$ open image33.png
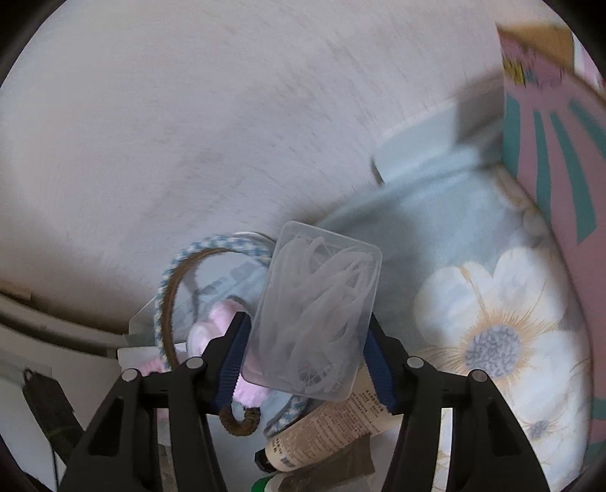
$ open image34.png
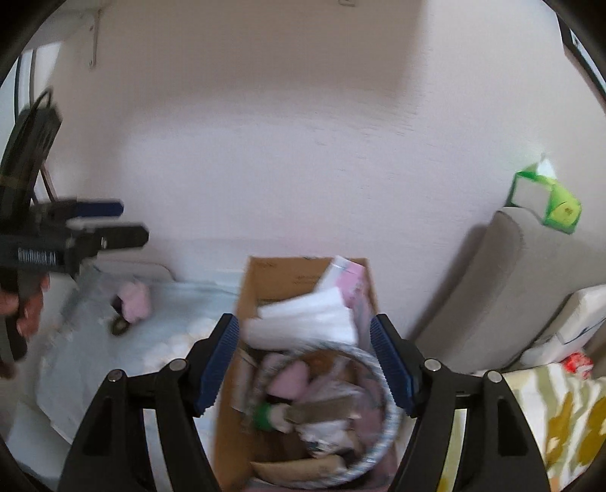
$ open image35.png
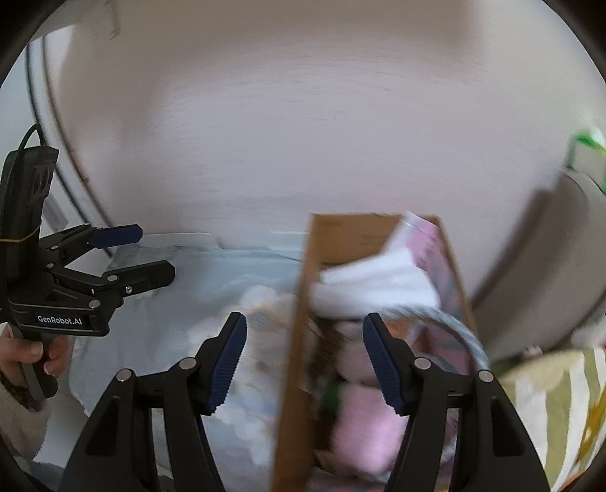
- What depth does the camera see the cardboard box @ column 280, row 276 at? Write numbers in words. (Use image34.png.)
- thirty-six centimetres
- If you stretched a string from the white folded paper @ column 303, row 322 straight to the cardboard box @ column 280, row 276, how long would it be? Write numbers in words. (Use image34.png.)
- ten centimetres
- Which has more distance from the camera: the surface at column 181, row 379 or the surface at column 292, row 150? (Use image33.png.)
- the surface at column 292, row 150
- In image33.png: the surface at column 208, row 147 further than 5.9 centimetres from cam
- yep
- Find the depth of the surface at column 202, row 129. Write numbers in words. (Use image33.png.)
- eleven centimetres
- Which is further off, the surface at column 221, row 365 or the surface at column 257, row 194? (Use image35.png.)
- the surface at column 257, row 194
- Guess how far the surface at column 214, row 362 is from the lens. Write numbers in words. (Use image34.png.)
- eight centimetres
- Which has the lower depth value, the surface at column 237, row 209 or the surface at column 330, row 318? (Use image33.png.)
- the surface at column 330, row 318
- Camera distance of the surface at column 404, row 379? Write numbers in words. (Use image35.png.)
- seven centimetres
